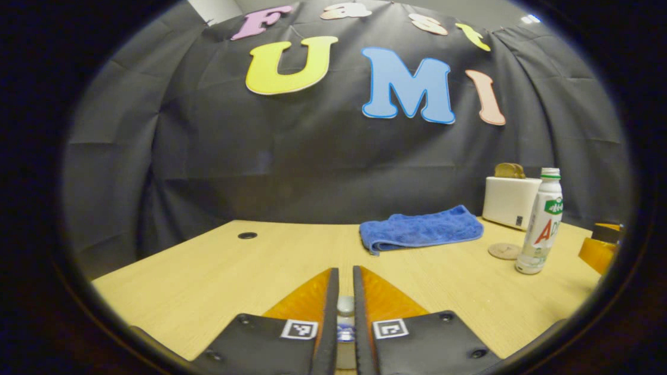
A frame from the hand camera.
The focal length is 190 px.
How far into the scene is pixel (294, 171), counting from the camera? 59.0 cm
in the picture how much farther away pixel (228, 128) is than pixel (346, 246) 14.2 cm
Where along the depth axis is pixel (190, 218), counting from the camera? 62.8 cm
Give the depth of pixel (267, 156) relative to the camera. 58.7 cm
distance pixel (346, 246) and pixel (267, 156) 39.4 cm
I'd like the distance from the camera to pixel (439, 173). 56.8 cm
